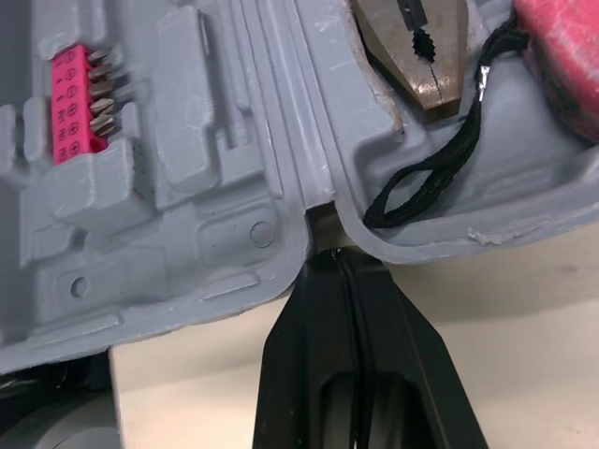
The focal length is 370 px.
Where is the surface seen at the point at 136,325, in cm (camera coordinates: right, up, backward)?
(-4.4, -2.6, -9.7)

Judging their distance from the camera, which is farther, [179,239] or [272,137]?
[179,239]

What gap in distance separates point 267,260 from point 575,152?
89 millimetres

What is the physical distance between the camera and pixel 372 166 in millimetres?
103

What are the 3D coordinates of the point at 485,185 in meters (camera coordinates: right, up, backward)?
(0.051, 0.011, -0.101)

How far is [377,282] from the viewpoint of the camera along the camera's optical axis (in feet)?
0.247

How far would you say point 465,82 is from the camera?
102 millimetres

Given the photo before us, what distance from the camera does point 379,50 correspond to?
10.1 cm

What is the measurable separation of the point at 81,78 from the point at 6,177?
0.048m

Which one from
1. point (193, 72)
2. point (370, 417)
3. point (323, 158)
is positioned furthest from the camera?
point (193, 72)

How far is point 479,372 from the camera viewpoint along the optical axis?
10.6 centimetres

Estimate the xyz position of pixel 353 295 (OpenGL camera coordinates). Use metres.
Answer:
(0.010, -0.014, -0.073)

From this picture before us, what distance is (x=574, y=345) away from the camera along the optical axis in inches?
3.99

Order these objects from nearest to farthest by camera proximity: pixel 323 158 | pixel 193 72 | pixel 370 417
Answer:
pixel 370 417 → pixel 323 158 → pixel 193 72

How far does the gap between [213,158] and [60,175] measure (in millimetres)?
59

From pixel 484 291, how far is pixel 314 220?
5.5cm

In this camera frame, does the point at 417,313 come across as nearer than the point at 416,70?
Yes

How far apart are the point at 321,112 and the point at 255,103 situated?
0.021m

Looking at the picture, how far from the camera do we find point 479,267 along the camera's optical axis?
0.109 metres

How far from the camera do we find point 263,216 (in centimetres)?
12.0

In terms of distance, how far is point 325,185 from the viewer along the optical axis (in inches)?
3.63

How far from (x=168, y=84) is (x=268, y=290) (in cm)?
8.4

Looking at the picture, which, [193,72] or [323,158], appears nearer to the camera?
[323,158]
